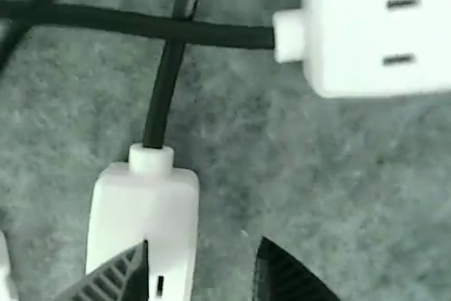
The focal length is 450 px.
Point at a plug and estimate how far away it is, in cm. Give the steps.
Position in the image: (144, 197)
Endpoints: (87, 237), (196, 248)
Apparent size = √((196 - 87)² + (248 - 237)²) = 110 px
True size ≈ 3.1 cm
Depth = focal length × true size / apparent size = 450 × 3.1 / 110 = 12.7 cm
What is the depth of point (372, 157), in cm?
12.2
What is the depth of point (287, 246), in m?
0.136
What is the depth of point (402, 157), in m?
0.123
